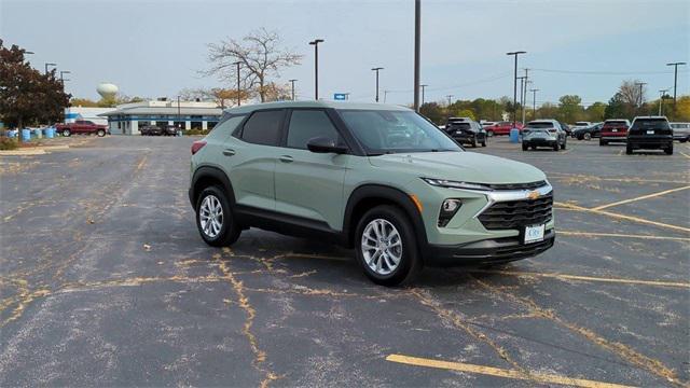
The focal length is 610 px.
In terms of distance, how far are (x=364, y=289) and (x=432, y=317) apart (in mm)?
948

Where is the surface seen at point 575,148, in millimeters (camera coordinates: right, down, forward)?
(13285, -2644, 35469)

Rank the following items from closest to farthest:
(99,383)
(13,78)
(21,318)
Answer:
1. (99,383)
2. (21,318)
3. (13,78)

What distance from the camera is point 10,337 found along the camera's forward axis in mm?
4422

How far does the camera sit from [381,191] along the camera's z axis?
18.3 ft

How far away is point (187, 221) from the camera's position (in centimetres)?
953

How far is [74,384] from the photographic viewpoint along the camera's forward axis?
367cm

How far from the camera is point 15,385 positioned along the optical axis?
12.0ft

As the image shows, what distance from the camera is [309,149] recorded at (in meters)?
5.98

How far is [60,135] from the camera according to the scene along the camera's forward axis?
65625mm

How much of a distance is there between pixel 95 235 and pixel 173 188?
19.8ft

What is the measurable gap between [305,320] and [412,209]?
135cm

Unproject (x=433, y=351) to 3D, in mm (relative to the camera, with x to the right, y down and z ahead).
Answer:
(605, 1075, 4184)

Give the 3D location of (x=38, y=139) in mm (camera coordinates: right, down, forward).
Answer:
(-24487, -4347, 49062)

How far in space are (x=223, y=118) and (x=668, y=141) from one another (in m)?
24.9

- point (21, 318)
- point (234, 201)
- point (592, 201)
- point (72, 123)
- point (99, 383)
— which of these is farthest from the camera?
point (72, 123)

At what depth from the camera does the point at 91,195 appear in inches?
507

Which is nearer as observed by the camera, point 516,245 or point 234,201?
point 516,245

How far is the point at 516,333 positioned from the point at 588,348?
0.50 m

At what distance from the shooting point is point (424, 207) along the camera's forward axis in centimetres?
528

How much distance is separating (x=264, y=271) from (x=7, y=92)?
39125 millimetres

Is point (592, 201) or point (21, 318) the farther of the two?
point (592, 201)

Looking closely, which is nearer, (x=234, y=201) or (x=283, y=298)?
(x=283, y=298)
